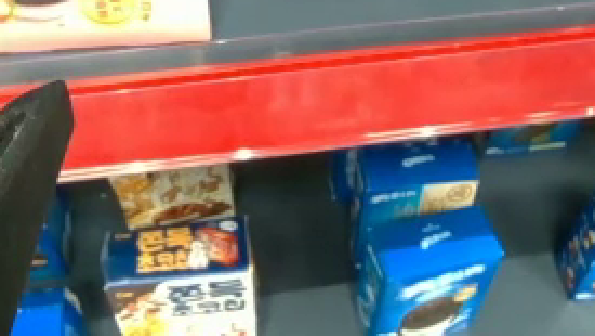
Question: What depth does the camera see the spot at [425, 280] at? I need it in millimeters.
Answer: It's roughly 558 mm from the lens.

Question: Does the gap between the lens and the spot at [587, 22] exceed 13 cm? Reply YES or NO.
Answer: YES

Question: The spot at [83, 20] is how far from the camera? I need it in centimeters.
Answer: Estimated at 26.1 cm.

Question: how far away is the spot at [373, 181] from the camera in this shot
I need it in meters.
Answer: Close to 0.573 m.

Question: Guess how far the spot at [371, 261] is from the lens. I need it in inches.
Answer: 22.9 in from the camera.

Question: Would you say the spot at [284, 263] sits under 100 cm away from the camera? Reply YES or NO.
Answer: YES

